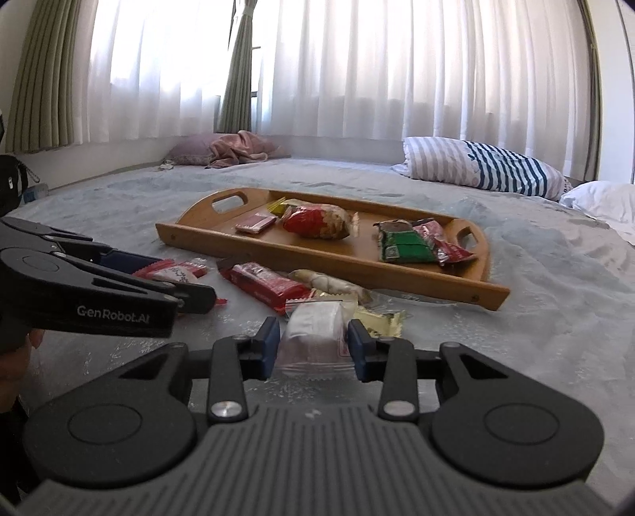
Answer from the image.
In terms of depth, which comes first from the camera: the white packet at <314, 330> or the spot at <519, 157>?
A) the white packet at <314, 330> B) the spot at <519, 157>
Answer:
A
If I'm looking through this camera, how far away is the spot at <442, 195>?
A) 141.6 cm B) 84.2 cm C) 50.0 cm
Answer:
B
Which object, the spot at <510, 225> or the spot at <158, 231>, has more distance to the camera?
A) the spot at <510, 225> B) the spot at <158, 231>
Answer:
A
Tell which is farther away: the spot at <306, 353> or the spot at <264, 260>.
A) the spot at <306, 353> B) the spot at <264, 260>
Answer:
B
